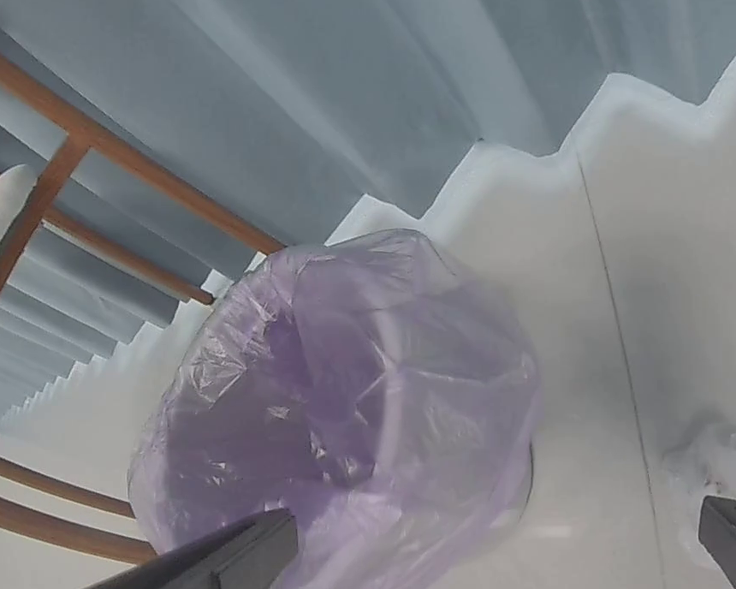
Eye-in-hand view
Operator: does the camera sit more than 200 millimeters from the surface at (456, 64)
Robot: yes
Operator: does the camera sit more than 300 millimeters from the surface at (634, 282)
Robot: yes
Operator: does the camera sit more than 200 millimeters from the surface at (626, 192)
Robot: yes
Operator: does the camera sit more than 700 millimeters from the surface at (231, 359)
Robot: no
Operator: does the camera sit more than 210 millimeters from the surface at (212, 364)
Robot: yes
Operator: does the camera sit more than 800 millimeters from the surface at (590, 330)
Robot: no
